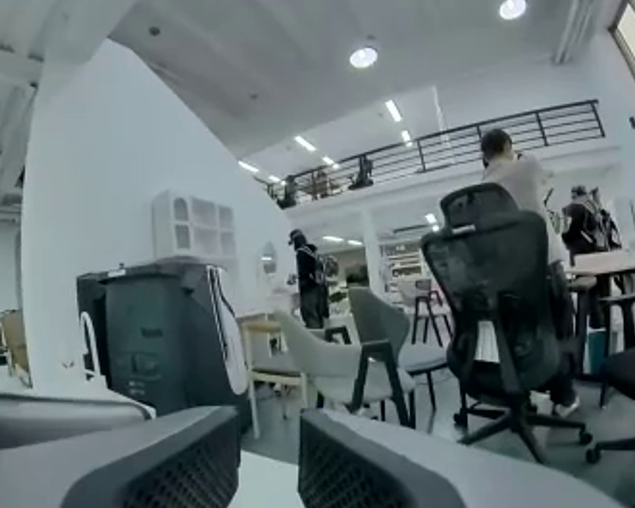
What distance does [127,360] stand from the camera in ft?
3.792

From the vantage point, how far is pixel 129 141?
2316 mm

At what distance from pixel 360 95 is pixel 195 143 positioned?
4.225m

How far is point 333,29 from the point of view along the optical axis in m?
4.650

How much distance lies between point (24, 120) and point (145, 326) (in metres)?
1.988

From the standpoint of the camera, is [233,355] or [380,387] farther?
[233,355]

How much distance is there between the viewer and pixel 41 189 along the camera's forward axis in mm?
1055

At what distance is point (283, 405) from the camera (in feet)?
6.044

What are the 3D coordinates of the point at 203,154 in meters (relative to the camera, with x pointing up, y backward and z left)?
(1.253, -3.334, 1.386)

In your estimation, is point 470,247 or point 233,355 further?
point 233,355

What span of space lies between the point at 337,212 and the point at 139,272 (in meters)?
5.057

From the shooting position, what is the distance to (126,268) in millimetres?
1174

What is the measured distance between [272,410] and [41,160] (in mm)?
2043

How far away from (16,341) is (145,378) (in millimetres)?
1482

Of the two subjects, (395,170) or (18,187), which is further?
(395,170)

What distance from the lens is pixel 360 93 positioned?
5980mm

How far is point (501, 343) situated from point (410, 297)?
5.942 feet

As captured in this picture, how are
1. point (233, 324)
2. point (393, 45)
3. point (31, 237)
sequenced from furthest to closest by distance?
point (393, 45) > point (233, 324) > point (31, 237)

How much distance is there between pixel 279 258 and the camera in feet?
14.406

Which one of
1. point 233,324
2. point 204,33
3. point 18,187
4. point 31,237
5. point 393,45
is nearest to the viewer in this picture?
point 31,237

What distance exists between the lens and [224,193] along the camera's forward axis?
3.532 meters

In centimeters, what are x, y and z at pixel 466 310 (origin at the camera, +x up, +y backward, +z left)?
(-22.2, -113.2, -60.8)

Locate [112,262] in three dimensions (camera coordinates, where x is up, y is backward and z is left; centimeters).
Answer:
(-5.4, -193.4, 159.8)
